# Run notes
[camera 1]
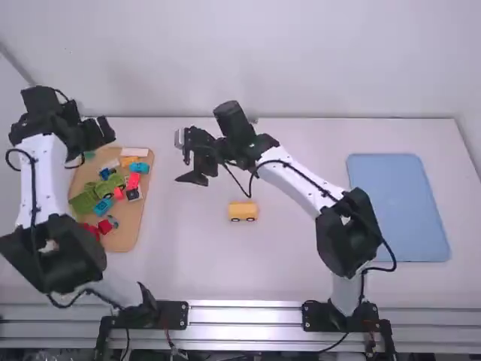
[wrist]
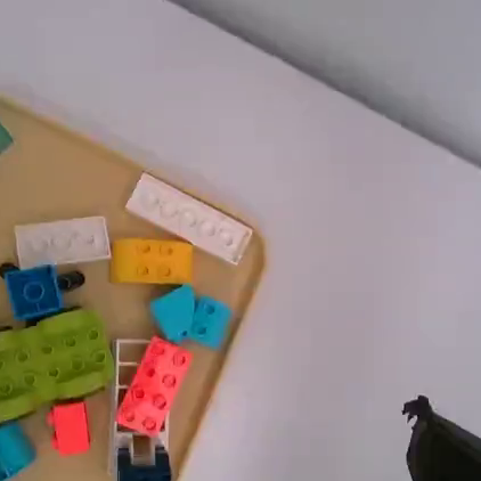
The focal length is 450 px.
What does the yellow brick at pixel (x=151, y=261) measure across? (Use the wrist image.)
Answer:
3.3 centimeters
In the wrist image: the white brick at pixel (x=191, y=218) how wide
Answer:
3.2 centimeters
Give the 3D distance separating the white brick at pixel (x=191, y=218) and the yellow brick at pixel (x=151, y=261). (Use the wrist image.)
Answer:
4.7 centimeters
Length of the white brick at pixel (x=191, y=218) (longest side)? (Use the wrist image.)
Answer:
9.6 centimeters
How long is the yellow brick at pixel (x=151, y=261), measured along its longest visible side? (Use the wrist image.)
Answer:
6.0 centimeters
